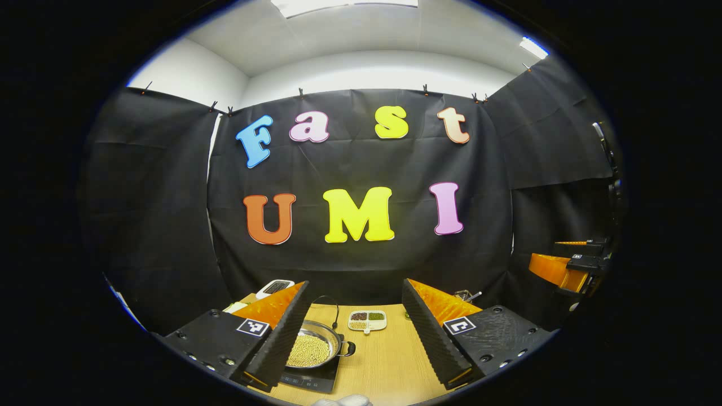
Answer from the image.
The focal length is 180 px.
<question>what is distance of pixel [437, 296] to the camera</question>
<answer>It's about 10.3 cm away.</answer>
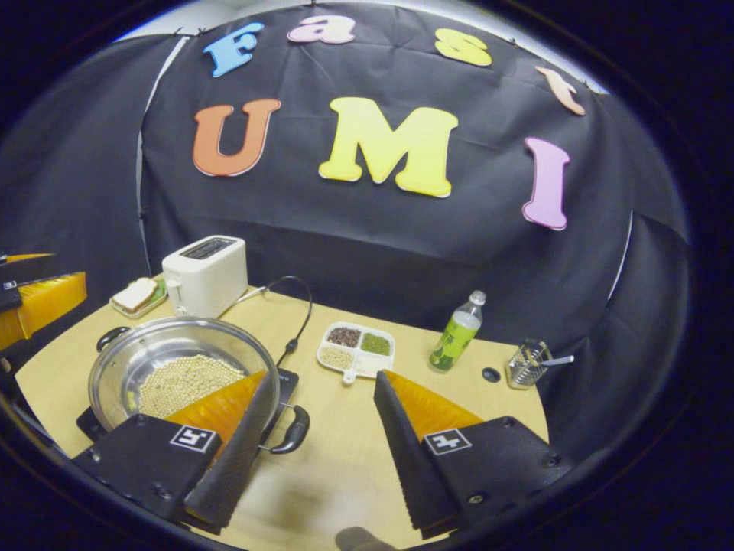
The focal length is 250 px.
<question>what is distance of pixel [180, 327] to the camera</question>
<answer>It's about 27.1 cm away.</answer>
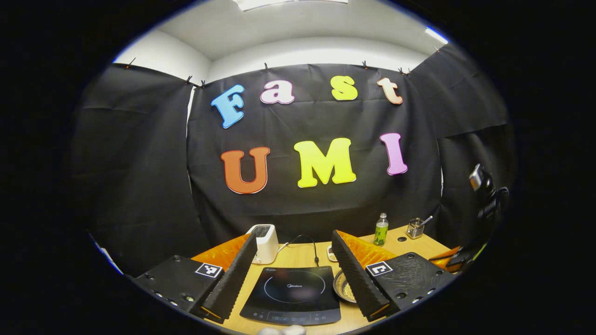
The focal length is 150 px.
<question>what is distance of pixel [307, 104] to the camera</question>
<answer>It's about 79.4 cm away.</answer>
